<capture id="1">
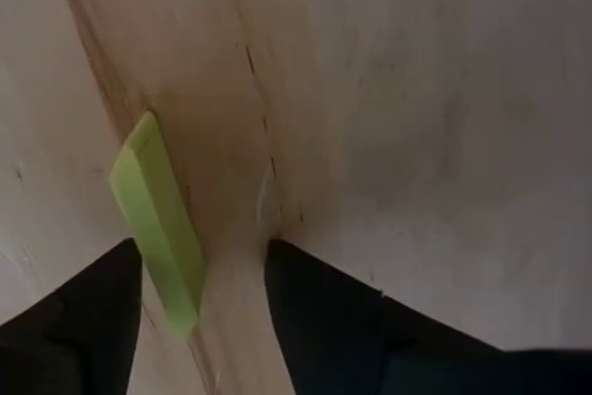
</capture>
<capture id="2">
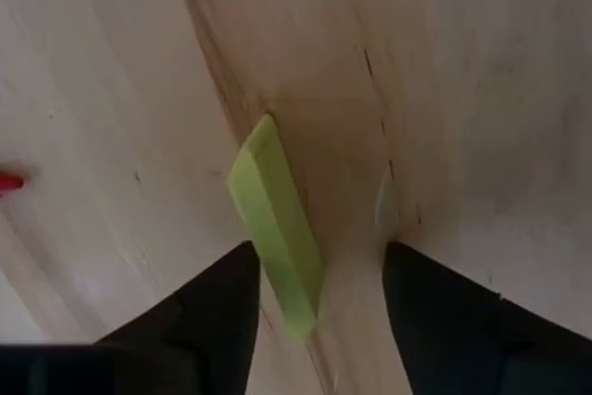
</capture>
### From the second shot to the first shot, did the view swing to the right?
yes

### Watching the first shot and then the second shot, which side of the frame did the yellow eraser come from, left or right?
left

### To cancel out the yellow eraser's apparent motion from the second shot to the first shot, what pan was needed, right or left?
left

